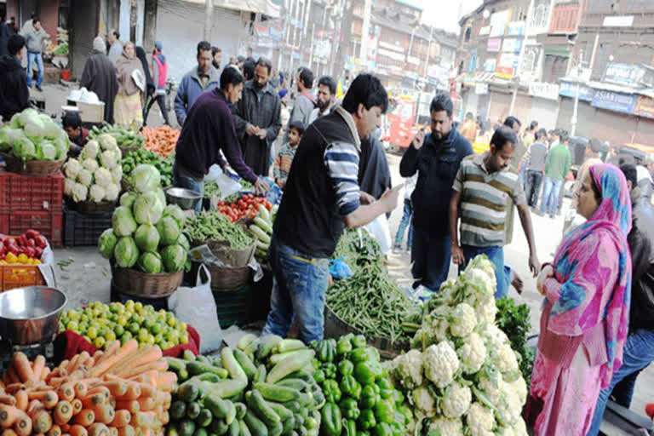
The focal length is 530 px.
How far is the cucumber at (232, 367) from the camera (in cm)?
231.8
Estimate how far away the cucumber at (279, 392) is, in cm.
221.1
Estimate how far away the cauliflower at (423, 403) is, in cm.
281.6
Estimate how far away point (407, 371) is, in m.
2.875
